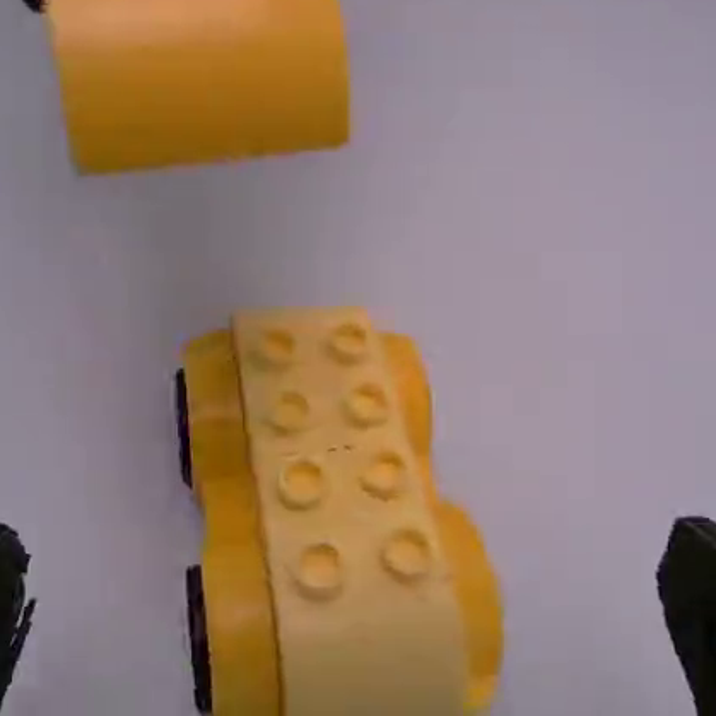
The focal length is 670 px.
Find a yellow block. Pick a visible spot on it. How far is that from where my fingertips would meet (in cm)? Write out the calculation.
Where the fingertips would meet: at (347, 559), depth ≈ 9.5 cm
Yellow block: at (193, 11), depth ≈ 7.4 cm
Ahead = object depth - fingertip depth = 7.4 - 9.5 = -2.1 cm
Right of the fingertips ≈ -1.7 cm
Down from the fingertips ≈ -6.9 cm
Straight-line distance = √(ahead² + right² + down²) = √((-2.1)² + (-1.7)² + (-6.9)²) = 7.4 cm
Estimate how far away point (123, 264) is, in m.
0.21
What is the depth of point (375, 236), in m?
0.23
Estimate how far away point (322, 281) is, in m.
0.21
